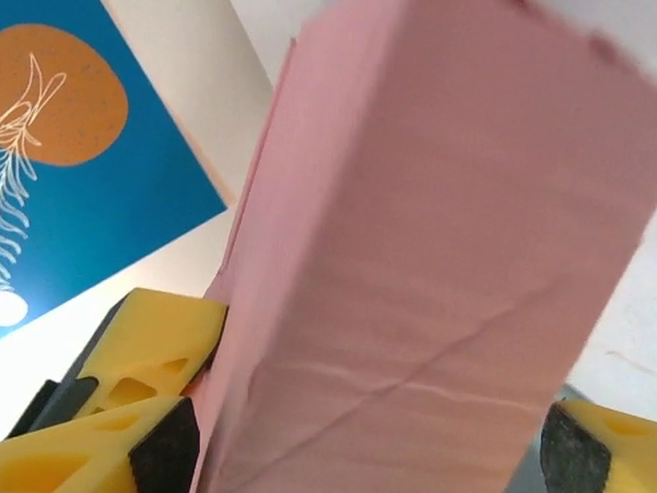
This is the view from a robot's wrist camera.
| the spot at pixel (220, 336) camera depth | 0.149 metres |
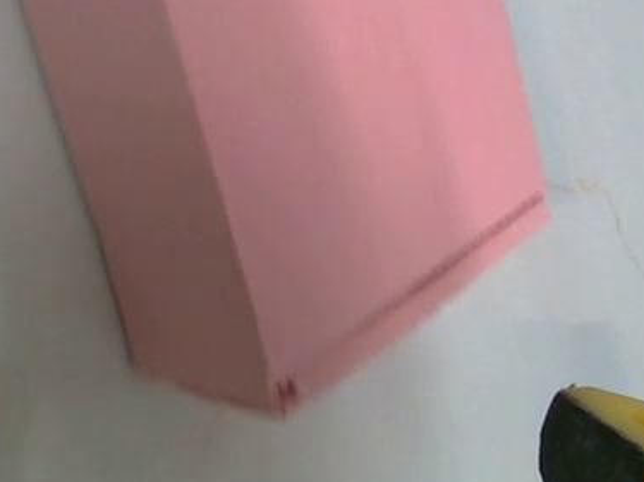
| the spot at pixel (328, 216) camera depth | 0.118 metres |
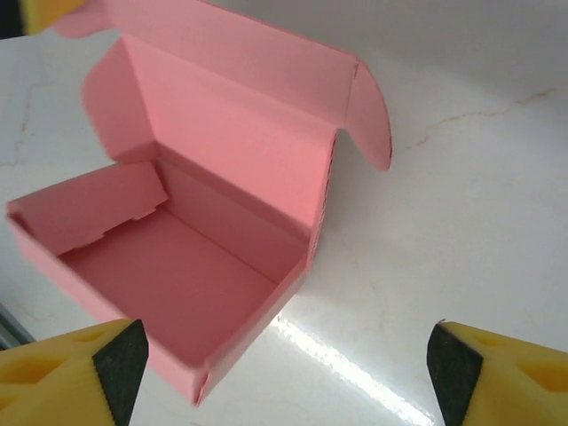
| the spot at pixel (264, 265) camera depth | 0.251 metres |
